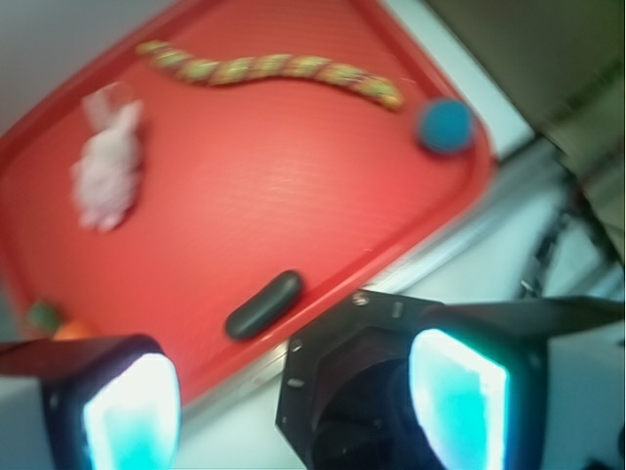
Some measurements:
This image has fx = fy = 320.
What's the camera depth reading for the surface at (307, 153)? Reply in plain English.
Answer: The photo places the surface at (307, 153) at a depth of 27.1 cm.
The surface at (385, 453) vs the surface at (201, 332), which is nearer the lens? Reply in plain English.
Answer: Of the surface at (385, 453) and the surface at (201, 332), the camera is closer to the surface at (385, 453).
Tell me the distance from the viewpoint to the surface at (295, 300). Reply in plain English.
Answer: Along the camera's viewing axis, the surface at (295, 300) is 24.1 cm out.
